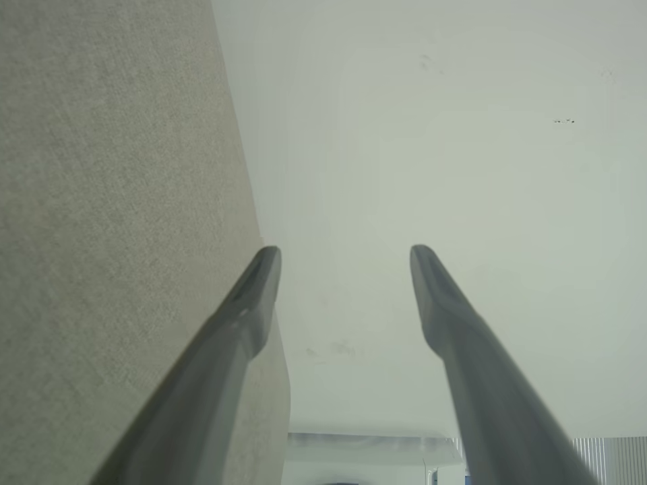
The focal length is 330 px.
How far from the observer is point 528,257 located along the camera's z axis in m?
0.678

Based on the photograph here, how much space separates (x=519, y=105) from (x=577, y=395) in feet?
3.218

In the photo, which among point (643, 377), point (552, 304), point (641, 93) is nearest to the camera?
point (641, 93)

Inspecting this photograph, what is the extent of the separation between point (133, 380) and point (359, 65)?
500 millimetres

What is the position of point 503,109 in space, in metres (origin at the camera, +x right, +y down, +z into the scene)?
(0.301, -0.224, 0.518)

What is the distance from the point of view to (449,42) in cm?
47.3

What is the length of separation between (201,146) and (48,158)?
0.470 feet

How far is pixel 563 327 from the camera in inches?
31.09

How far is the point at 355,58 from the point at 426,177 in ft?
0.800

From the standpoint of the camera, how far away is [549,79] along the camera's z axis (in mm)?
480

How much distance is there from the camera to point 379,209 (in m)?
0.661

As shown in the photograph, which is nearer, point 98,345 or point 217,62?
point 98,345

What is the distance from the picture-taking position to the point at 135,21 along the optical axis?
0.202m

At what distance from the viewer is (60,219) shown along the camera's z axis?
15.9cm

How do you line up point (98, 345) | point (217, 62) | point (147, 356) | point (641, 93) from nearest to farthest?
point (98, 345) < point (147, 356) < point (217, 62) < point (641, 93)

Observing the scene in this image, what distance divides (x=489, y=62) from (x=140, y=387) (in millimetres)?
591

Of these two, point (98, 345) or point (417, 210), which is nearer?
point (98, 345)

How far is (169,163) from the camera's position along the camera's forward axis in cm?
23.9

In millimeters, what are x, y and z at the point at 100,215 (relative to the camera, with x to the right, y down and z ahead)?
(-116, -14, 180)

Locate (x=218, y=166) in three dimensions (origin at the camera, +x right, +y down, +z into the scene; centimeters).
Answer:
(-9.8, -7.1, 31.6)

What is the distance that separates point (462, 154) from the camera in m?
0.574

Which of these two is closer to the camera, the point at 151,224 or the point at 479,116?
the point at 151,224

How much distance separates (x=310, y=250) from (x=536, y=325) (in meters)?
0.606
